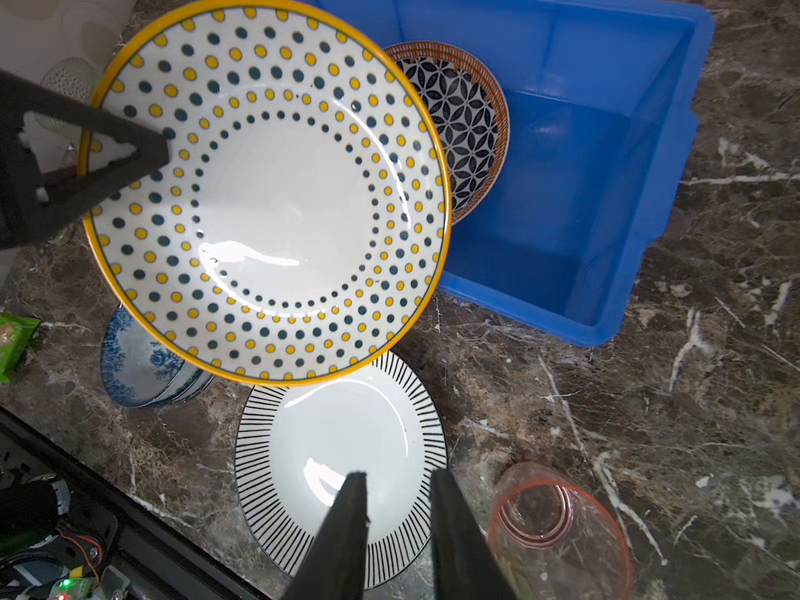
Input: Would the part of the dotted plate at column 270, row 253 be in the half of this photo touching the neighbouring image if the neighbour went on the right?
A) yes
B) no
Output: B
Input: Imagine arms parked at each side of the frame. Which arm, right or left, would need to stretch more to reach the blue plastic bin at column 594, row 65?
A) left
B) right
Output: A
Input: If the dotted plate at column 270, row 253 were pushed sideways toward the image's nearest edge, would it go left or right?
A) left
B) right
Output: A
